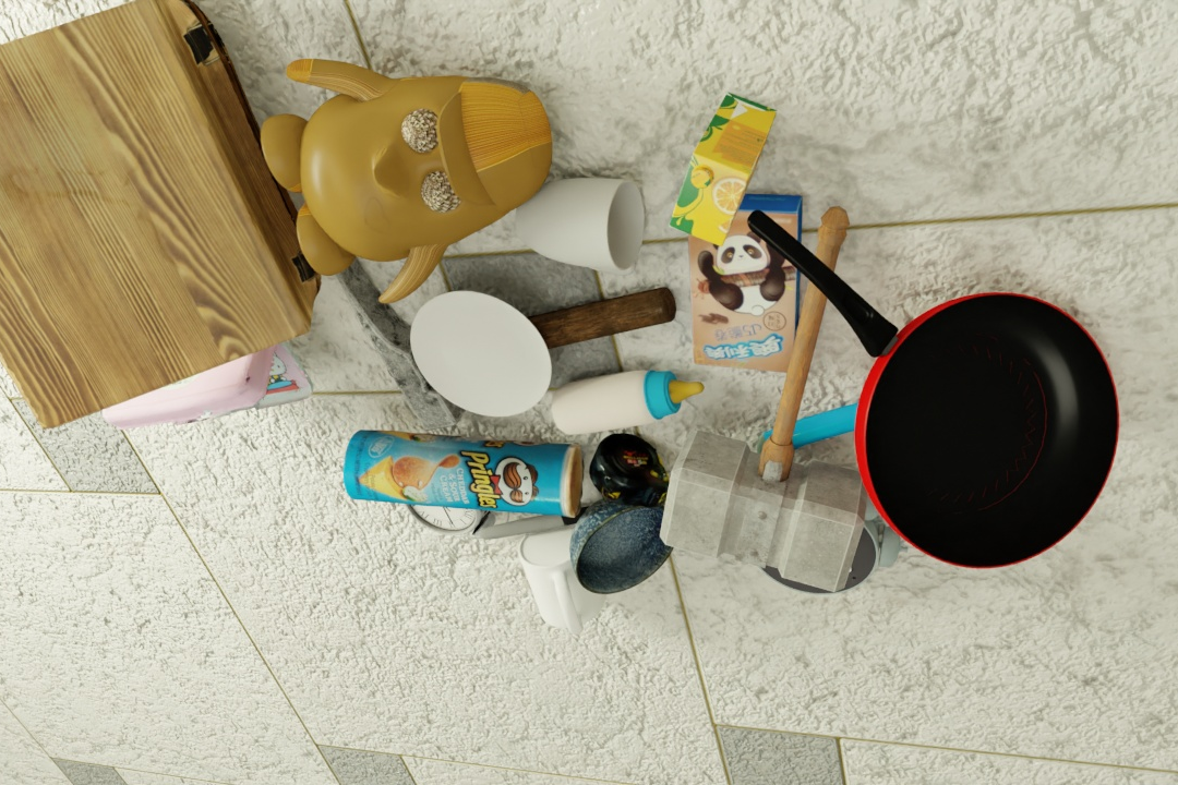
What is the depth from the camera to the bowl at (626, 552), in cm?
100.7
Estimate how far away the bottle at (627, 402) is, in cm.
91.3
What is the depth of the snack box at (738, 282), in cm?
81.9
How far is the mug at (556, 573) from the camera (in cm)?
105.1
